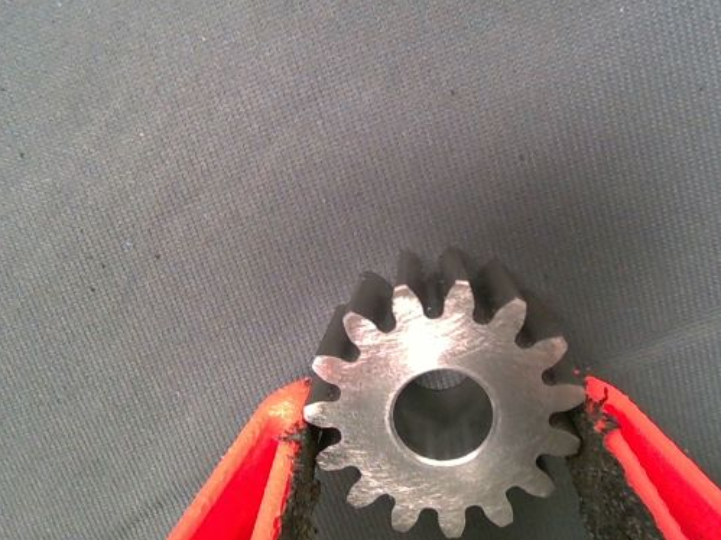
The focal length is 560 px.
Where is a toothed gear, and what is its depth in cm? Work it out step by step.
Pixel: (470, 342)
Edges: (353, 300), (512, 485)
Size in pixels = √((512 − 353)² + (485 − 300)²) = 244 px
True size ≈ 3.7 cm
Distance = focal length × true size ÷ size in pixels = 560 × 3.7 ÷ 244 = 8.5 cm
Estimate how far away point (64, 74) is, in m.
0.10
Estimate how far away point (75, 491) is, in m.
0.12
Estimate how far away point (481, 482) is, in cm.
8.3
